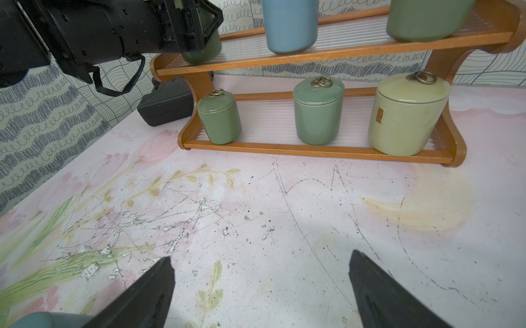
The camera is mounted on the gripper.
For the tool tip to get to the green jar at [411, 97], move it 185 millimetres to the right, 51 millimetres up and 174 millimetres forward.
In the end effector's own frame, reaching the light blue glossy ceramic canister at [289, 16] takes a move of 34 millimetres to the right, 135 millimetres up and 217 millimetres forward.
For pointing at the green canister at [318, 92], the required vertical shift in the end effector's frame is up.
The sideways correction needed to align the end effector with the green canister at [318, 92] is 86 millimetres to the right.
